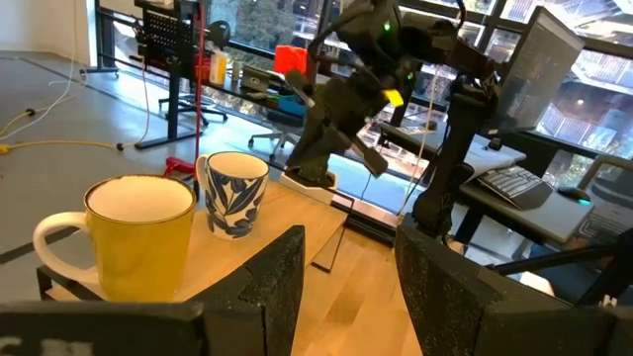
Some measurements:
Scanning the image column by column from right to left, which do you reach first, the patterned mug at pixel (231,172) or the handle at pixel (66,219)? the patterned mug
Suppose the camera were aimed squarely at the yellow mug at pixel (136,218). Which way, right or left, should it pan to center the patterned mug at pixel (231,172)? right
After exchanging the positions of the patterned mug at pixel (231,172) and the handle at pixel (66,219), would the camera see the handle at pixel (66,219) as the nearer of the two? no
Is the pixel column number of the yellow mug at pixel (136,218) lower than that of the image's centre column? yes
